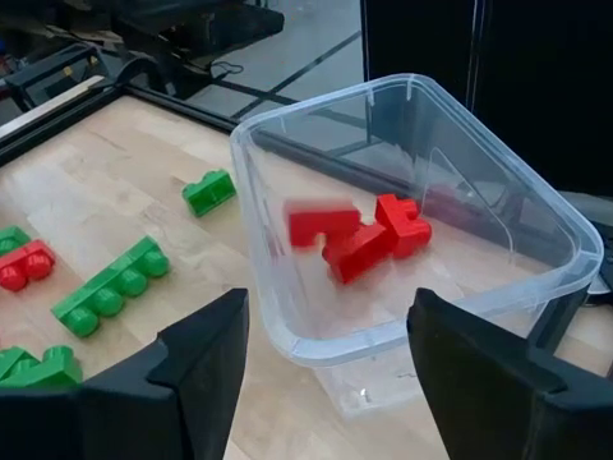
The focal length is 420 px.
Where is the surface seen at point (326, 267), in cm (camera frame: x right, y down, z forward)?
(2.0, 3.9, 42.6)

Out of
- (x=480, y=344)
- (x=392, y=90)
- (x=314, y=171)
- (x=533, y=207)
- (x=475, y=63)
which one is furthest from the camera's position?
(x=475, y=63)

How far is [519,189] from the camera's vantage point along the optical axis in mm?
271

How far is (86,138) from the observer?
0.745 metres

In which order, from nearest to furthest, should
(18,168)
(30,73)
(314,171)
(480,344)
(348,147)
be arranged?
(480,344) < (348,147) < (314,171) < (18,168) < (30,73)

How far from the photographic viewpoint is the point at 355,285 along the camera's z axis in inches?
15.93

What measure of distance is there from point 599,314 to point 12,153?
0.903 m

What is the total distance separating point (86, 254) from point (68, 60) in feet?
7.151

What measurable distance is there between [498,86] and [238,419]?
133.1cm

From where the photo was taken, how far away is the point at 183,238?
50.3 centimetres

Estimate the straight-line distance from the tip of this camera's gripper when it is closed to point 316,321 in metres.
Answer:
0.283

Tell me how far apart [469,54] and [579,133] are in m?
0.424

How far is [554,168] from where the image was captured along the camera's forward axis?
1434 millimetres

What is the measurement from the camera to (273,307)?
0.733 feet

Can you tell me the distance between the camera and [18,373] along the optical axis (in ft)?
1.210

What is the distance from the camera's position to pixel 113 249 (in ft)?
1.686

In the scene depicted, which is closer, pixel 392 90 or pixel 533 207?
pixel 533 207

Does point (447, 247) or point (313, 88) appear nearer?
point (447, 247)

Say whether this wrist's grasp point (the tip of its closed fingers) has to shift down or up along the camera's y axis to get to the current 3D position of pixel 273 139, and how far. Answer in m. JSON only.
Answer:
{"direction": "up", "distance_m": 0.104}

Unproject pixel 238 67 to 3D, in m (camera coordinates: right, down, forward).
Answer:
(-0.500, -1.184, 2.985)

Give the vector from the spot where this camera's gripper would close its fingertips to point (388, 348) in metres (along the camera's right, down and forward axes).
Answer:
(0.033, 0.039, 0.094)

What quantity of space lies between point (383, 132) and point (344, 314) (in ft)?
0.605

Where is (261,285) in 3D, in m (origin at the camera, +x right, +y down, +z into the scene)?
(-0.026, 0.032, 0.236)

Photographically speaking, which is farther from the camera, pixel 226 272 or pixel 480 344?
pixel 226 272

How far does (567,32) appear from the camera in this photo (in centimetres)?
113.7

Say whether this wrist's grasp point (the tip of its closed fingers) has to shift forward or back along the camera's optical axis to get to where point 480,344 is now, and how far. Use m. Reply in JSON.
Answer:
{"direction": "back", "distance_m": 0.034}

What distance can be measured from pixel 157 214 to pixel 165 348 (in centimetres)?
51.3
